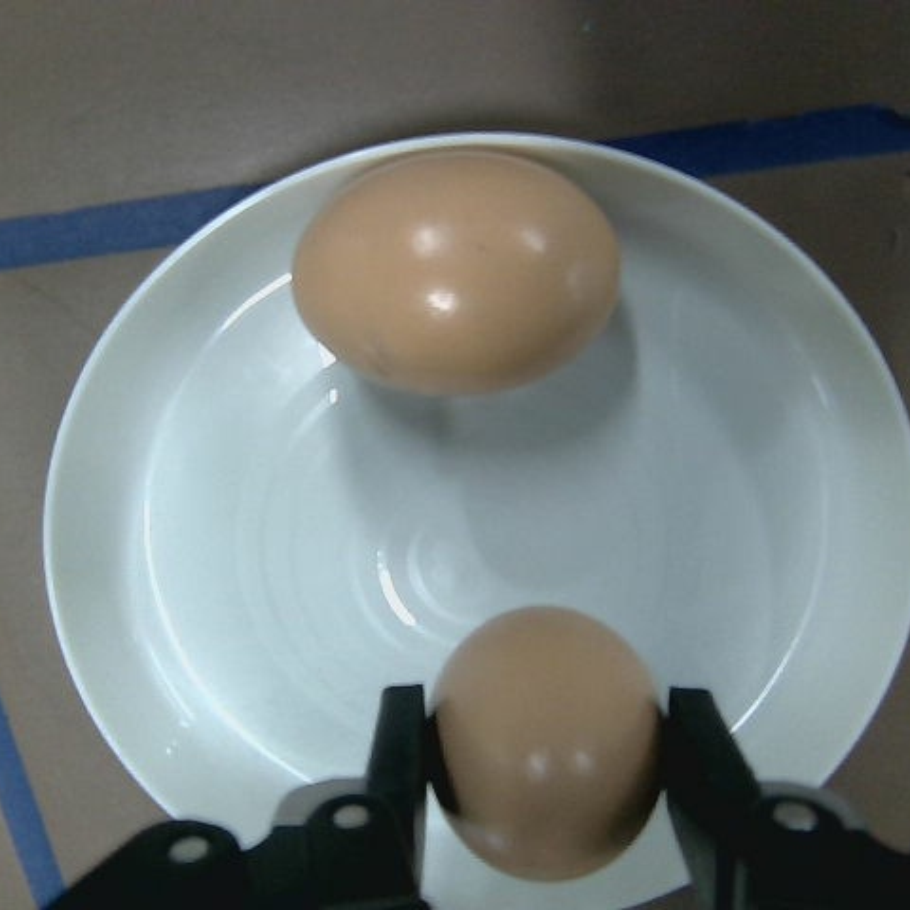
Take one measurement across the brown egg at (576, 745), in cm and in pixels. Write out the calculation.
Real size ≈ 3.6 cm
Edge pixels: (434, 742), (658, 747)
Size in the image = √((658 - 434)² + (747 - 742)²) = 224 px
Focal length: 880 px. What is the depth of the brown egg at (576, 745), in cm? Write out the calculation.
Distance = focal length × real size / size in the image = 880 × 3.6 / 224 = 14.1 cm
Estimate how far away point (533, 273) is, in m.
0.147
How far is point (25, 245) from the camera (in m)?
0.181
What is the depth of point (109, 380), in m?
0.176
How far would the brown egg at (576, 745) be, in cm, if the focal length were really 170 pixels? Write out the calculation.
Distance = focal length × real size / size in the image = 170 × 3.6 / 224 = 2.7 cm
